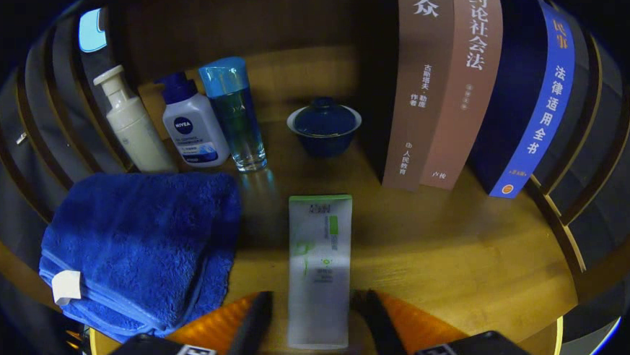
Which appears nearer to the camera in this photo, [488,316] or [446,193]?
[488,316]

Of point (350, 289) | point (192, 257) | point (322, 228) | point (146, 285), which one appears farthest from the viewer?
point (322, 228)

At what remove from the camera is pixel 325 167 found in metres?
0.250

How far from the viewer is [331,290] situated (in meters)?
0.146

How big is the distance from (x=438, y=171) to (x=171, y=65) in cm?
36.4

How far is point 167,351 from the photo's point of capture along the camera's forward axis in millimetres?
48

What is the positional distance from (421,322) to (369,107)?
299 millimetres

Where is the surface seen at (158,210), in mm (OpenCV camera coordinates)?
(-108, 22, 136)

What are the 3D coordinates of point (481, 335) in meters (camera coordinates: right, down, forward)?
(0.065, 0.066, 0.052)

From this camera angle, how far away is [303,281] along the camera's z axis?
6.04 inches

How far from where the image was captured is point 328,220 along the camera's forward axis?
19.6 centimetres

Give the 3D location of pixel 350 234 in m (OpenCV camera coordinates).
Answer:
(0.029, 0.052, 0.183)

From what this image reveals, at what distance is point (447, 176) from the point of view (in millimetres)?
200

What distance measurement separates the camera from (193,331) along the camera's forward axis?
74 millimetres

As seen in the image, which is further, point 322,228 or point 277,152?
point 277,152

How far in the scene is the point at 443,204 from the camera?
19.8 centimetres

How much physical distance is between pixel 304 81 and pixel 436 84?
0.191m

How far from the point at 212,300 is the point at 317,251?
0.089 meters

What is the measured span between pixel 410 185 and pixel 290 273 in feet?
0.464

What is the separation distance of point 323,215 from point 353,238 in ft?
0.118

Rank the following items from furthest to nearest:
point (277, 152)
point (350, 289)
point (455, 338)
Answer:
1. point (277, 152)
2. point (350, 289)
3. point (455, 338)

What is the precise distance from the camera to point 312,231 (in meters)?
0.189

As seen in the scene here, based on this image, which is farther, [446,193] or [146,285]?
[446,193]
